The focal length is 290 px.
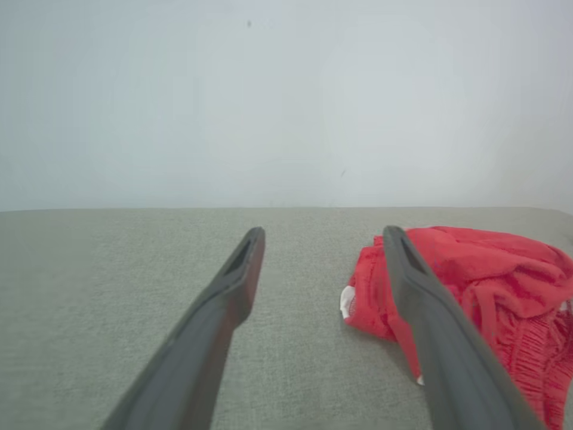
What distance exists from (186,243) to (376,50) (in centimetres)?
45.5

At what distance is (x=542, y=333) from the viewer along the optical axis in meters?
0.164

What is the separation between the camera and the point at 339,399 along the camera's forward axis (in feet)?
0.603

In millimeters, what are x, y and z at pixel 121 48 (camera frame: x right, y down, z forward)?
(-253, -257, 475)

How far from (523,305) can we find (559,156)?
2.360ft

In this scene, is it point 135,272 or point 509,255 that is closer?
point 509,255

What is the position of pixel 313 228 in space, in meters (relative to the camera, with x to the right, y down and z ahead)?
(0.037, 0.018, 0.383)

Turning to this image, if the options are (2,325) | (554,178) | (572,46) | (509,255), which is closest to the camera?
(509,255)

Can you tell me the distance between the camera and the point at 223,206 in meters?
0.608

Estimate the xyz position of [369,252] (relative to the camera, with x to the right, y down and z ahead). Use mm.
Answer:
(90, 41, 300)

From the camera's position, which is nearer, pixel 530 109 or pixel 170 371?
pixel 170 371

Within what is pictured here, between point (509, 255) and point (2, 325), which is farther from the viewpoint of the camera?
point (2, 325)

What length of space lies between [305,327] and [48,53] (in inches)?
21.98

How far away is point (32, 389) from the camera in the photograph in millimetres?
187

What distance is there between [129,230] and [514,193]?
823mm

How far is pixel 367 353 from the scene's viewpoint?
21.3 cm

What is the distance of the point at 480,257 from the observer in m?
0.199

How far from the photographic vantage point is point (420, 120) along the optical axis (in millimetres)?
566

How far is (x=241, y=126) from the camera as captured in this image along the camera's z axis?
0.544 meters

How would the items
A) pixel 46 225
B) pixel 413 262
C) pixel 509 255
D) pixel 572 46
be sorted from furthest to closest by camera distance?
pixel 572 46
pixel 46 225
pixel 509 255
pixel 413 262

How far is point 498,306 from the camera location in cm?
17.3

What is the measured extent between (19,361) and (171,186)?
40.8cm

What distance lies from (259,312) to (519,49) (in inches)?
27.05
